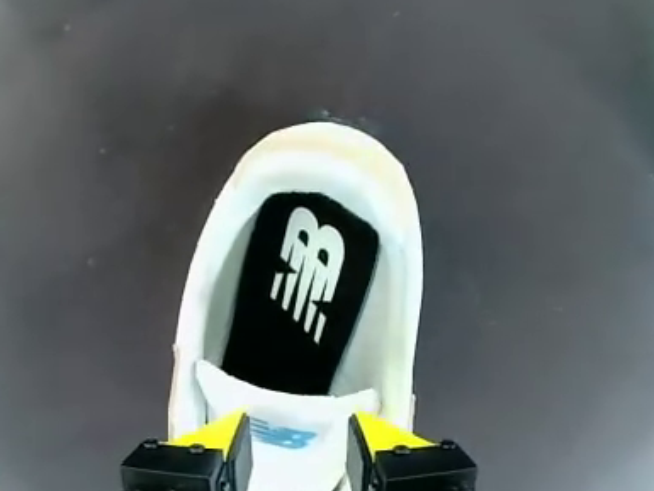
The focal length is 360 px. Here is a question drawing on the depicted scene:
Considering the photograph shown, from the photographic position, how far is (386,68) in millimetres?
197

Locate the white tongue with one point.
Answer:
[286, 451]

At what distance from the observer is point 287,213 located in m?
0.160

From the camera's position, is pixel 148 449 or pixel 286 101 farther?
pixel 286 101

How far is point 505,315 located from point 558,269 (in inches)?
2.00

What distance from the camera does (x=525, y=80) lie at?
0.197 meters

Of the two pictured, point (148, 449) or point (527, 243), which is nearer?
point (148, 449)

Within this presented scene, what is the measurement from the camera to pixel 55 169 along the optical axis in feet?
0.655

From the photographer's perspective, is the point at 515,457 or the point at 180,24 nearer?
the point at 180,24

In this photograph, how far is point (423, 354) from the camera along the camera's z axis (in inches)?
8.21

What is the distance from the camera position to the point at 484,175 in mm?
202

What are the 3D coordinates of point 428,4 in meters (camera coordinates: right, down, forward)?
(0.070, -0.163, 0.194)

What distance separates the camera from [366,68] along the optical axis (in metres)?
0.197

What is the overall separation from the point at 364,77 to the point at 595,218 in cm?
18.5

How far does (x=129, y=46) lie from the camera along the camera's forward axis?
19.4 cm

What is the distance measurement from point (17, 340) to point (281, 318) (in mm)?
244

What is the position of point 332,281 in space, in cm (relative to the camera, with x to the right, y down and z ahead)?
(0.2, 1.6, 16.2)

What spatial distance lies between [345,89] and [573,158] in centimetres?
16.1
